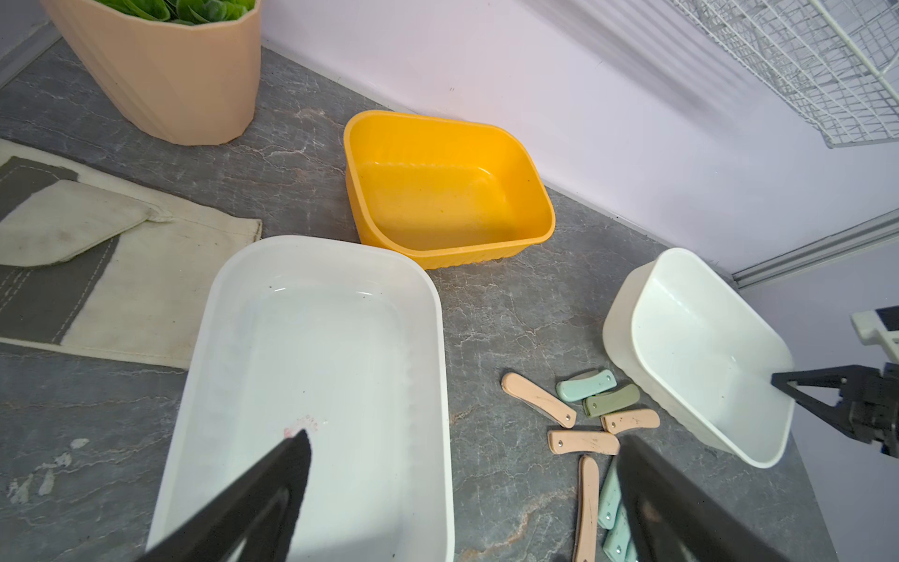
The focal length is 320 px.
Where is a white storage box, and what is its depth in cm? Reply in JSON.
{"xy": [320, 350], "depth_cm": 27.9}
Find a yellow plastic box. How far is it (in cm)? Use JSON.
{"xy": [445, 186], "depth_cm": 42.4}
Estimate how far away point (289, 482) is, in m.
0.09
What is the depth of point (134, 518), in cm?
19.7
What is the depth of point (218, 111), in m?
0.27
